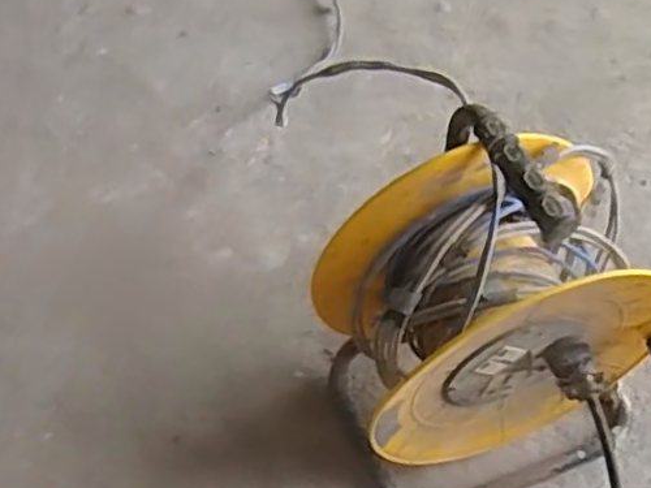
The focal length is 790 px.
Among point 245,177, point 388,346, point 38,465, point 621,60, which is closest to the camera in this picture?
point 388,346

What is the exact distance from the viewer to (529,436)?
789 millimetres

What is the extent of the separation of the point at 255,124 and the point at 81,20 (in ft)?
1.318

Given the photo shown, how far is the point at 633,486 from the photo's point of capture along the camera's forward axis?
74.8 cm

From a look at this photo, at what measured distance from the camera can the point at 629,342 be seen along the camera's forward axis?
2.263 feet

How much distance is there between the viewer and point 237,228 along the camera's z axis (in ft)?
3.305

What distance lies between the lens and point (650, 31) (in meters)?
1.207

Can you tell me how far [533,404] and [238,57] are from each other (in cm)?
72.3

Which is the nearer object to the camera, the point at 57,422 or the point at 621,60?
the point at 57,422

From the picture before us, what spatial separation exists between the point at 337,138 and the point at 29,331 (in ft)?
1.535

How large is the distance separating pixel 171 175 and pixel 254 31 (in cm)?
30.8

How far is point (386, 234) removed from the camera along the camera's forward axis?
0.646m

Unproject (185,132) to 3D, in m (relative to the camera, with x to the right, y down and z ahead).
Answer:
(-0.195, -0.154, 1.119)

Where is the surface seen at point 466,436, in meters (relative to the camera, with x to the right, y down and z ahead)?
(0.132, 0.181, 0.728)

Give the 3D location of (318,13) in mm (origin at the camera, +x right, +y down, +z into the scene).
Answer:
(-11, -353, 1251)

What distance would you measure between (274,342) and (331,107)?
39.8cm

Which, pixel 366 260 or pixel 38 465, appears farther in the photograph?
pixel 38 465

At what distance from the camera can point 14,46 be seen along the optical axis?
1.265 m

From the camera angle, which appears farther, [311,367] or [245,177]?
[245,177]

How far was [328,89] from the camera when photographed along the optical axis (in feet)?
3.846

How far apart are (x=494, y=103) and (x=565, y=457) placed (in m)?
0.542

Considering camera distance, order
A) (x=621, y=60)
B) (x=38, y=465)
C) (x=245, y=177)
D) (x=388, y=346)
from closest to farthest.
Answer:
(x=388, y=346), (x=38, y=465), (x=245, y=177), (x=621, y=60)

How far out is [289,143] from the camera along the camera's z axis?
1.083m
